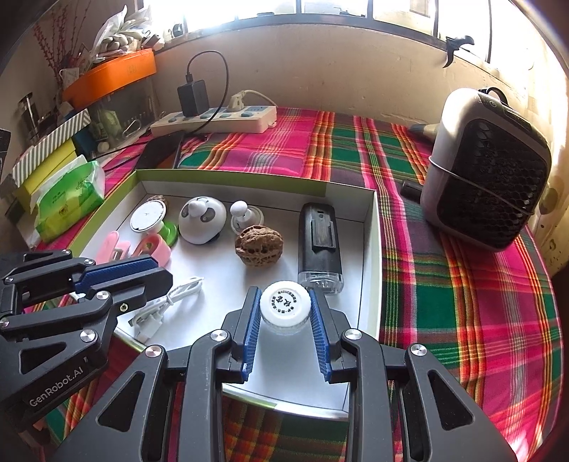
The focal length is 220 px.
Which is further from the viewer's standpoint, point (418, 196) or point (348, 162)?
point (348, 162)

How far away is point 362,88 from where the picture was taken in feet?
1.131

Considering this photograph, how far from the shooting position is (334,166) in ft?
0.767

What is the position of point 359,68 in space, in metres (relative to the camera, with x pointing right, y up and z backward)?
(0.149, 0.335, -0.314)

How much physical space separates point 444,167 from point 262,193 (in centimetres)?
15.1

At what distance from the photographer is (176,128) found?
0.333 metres

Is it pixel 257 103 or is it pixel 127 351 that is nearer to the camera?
pixel 127 351

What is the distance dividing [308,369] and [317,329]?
0.036 metres

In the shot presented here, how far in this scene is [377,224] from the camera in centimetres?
12.8

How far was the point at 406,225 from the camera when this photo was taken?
6.90 inches

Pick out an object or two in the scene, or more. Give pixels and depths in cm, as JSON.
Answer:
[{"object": "bottle", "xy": [285, 308], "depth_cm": 10.7}]

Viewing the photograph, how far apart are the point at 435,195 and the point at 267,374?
7.08 inches

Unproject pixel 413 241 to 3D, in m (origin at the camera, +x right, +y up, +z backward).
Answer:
(0.111, -0.003, -0.163)

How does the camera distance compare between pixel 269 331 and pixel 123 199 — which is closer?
pixel 269 331

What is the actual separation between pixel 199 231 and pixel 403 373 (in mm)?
158

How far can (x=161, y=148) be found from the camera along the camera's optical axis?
11.21 inches

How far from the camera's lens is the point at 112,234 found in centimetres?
14.5

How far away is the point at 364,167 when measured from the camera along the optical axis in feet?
0.778
